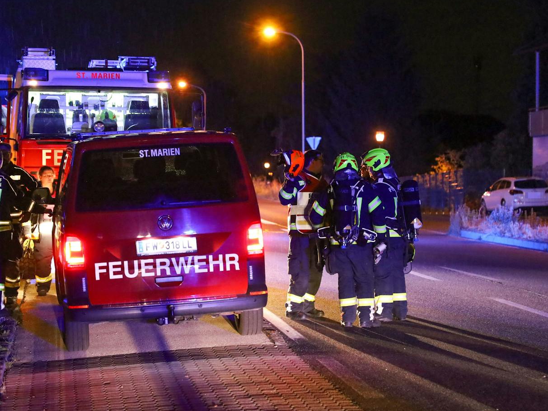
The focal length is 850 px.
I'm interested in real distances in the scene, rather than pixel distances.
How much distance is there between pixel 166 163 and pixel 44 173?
14.4ft

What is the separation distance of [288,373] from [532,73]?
1708 inches

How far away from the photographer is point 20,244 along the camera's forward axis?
9.97 meters

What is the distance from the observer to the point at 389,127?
5615cm

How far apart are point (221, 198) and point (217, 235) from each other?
1.10 feet

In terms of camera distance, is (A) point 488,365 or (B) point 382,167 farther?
(B) point 382,167

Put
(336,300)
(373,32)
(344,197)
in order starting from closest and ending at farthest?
(344,197)
(336,300)
(373,32)

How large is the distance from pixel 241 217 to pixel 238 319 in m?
1.46

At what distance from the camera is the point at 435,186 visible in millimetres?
38470

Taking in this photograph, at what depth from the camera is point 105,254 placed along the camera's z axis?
23.8ft

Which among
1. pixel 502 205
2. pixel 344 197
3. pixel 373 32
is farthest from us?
pixel 373 32

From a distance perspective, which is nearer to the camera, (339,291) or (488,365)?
(488,365)

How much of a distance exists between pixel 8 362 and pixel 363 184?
154 inches

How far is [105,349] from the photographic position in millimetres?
8115

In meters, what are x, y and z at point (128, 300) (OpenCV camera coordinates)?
(-1.27, 0.83, 7.33)

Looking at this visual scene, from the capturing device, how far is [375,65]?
5635 cm

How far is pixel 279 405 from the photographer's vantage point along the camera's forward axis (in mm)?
6015

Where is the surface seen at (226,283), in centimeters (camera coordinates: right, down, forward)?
(-42, 69, 753)

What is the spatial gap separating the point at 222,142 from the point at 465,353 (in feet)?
9.50

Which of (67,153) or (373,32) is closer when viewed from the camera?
(67,153)

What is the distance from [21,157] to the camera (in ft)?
41.9

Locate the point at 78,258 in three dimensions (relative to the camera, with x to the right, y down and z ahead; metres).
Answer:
(-1.68, 0.45, 7.23)

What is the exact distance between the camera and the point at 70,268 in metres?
7.23
